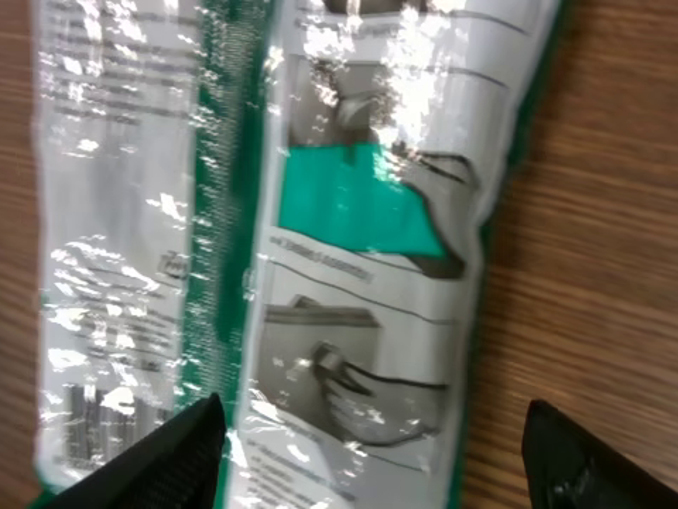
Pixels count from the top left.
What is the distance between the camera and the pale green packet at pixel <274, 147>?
10.4 cm.
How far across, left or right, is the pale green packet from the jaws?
2.2 cm to the left.
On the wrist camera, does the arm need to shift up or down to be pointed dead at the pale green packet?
Up.
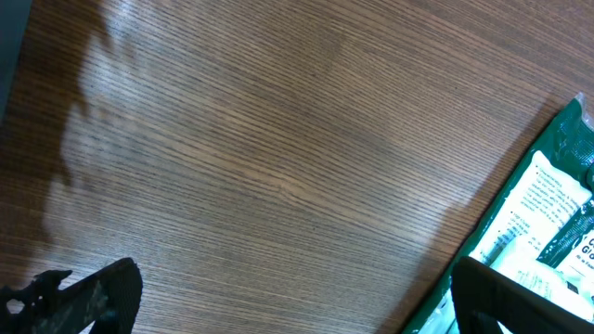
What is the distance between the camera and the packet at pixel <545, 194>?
20.0 cm.
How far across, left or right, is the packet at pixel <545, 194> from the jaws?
16.6 cm to the right.
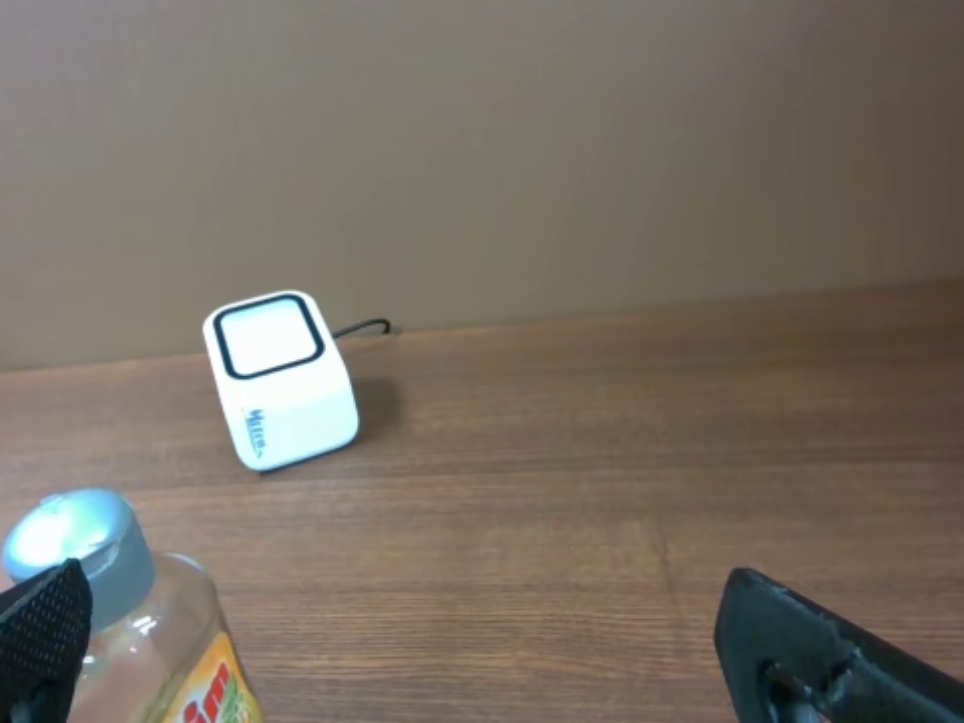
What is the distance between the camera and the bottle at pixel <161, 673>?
16.9 cm.
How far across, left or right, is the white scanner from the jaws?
8.6 cm to the left.
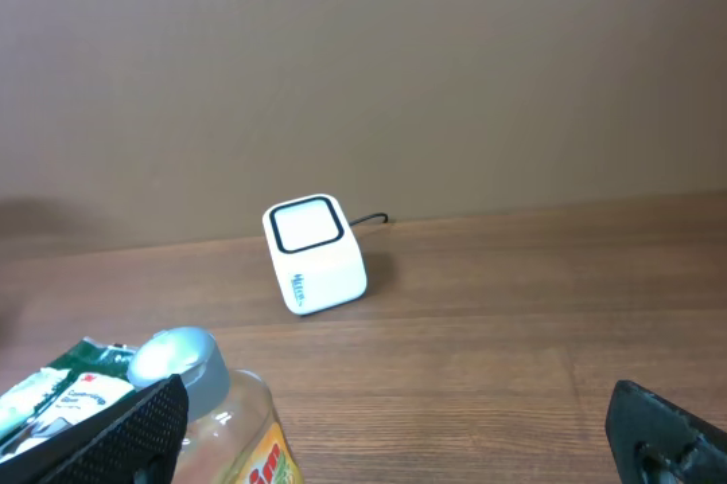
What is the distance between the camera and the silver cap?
15.9 cm.
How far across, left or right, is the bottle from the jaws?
6.3 cm to the left.
